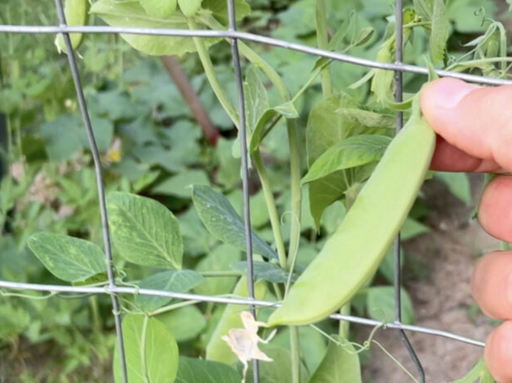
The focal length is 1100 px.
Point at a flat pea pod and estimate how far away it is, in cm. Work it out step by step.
Location: (363, 229)
Endpoints: (299, 325), (430, 127)
Apparent size = sqrt((430 - 299)**2 + (325 - 127)**2) = 237 px
Actual size ~ 7.1 cm
Depth = focal length * actual size / apparent size = 1100 * 7.1 / 237 = 33.0 cm
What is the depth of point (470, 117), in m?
0.322
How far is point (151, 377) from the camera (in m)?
0.412
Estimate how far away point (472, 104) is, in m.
0.321
